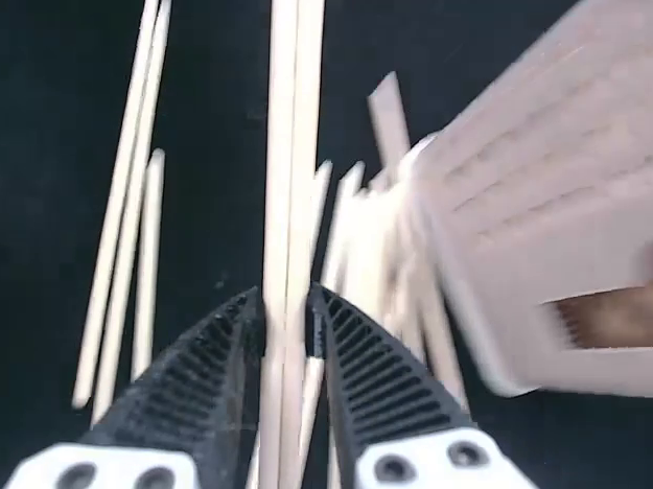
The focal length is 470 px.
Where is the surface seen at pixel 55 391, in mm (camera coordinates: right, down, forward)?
(-109, 59, 191)

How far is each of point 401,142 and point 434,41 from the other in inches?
2.77

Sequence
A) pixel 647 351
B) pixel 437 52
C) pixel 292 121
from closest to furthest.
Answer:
pixel 292 121 < pixel 647 351 < pixel 437 52

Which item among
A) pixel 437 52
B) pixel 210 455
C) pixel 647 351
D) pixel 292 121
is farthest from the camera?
pixel 437 52

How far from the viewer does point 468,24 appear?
29.1cm

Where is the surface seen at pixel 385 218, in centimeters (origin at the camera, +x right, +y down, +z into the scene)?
(3.1, -1.3, 24.9)

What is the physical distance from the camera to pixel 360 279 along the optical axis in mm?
239

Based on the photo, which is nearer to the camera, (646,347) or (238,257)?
(646,347)

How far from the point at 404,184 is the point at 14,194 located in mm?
185

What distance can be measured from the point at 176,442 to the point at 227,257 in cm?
14.5

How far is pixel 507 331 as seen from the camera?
22.9 cm

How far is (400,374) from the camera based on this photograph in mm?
99

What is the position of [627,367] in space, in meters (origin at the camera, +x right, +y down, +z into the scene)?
(0.111, 0.045, 0.177)

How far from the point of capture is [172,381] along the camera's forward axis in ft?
0.308

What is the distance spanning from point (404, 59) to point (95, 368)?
0.224 m

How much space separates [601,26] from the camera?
0.462ft

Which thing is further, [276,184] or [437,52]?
[437,52]

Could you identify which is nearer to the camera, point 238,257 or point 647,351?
point 647,351

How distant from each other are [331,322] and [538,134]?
4.35 inches

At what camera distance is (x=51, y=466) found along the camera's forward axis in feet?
0.234

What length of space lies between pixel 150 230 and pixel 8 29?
116 millimetres

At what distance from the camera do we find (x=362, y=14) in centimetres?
27.0

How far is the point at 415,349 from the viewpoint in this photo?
0.782 ft
